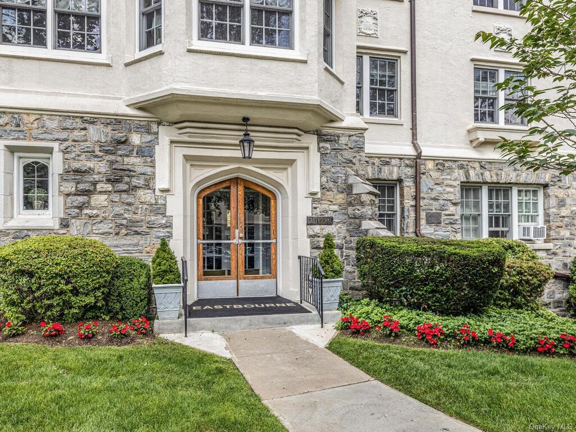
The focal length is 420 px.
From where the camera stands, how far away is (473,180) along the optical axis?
34.9 ft

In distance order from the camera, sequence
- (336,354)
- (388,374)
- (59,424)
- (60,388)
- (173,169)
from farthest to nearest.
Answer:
1. (173,169)
2. (336,354)
3. (388,374)
4. (60,388)
5. (59,424)

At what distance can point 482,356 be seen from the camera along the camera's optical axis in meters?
5.25

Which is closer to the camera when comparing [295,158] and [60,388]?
[60,388]

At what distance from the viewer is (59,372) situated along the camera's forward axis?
4387mm

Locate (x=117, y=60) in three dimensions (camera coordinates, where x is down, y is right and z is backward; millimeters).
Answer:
(-2696, -2960, -7293)

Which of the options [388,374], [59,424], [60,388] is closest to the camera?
[59,424]

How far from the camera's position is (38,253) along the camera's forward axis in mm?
5938

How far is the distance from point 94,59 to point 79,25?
2.29 feet

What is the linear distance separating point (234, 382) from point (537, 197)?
10.4m

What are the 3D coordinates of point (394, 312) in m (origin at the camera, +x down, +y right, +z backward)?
(1.52, 1.68, -6.63)

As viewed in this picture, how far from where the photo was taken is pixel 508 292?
27.4ft

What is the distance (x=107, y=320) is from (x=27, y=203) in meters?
2.57

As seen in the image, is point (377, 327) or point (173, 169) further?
point (173, 169)

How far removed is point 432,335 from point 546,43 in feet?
13.1

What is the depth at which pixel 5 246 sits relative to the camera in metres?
6.22

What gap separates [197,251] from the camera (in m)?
7.98

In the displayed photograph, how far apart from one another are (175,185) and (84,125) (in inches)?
70.1

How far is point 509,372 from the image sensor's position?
467cm

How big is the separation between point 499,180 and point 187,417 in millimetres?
9942

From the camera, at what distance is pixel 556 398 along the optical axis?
3963mm

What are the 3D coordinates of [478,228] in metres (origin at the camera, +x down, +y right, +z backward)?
(0.33, 4.96, -10.97)

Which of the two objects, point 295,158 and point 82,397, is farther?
point 295,158
